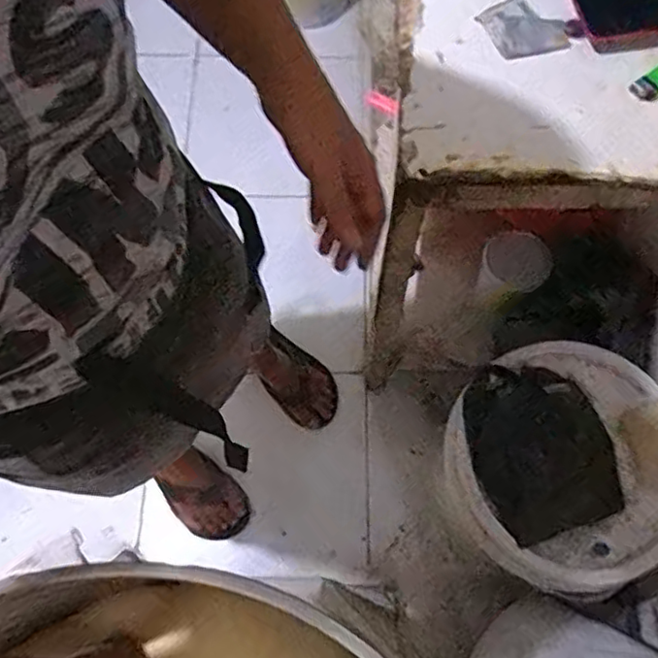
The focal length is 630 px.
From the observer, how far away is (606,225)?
2.868ft

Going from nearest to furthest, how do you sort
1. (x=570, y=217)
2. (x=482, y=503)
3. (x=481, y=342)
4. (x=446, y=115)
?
(x=446, y=115)
(x=482, y=503)
(x=570, y=217)
(x=481, y=342)

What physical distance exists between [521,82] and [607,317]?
1.454 feet

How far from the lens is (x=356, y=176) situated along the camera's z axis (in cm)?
42.4

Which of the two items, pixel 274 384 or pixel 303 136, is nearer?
pixel 303 136

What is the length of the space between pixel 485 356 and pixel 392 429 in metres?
0.24

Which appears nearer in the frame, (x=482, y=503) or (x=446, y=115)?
(x=446, y=115)

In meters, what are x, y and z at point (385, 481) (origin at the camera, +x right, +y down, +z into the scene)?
(0.106, 0.281, 1.174)

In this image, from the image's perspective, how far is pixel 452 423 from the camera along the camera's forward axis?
832 mm

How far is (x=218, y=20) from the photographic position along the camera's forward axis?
15.84 inches

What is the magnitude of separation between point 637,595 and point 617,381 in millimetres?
361

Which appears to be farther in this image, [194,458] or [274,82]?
[194,458]

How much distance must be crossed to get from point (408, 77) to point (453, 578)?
836 mm

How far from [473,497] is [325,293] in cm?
54.7

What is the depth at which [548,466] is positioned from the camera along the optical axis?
79.7 cm

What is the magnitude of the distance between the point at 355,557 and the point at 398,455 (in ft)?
0.64

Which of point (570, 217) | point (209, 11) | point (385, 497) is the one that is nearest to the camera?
point (209, 11)

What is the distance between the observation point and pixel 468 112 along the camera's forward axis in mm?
580

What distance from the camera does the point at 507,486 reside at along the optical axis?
0.79 meters

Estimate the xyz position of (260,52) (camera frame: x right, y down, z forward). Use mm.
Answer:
(-44, -178, 401)

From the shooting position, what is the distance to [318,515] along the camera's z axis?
1187mm

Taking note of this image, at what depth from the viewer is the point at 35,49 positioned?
22.1 cm

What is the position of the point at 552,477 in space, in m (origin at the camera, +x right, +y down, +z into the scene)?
(0.283, 0.187, 0.791)
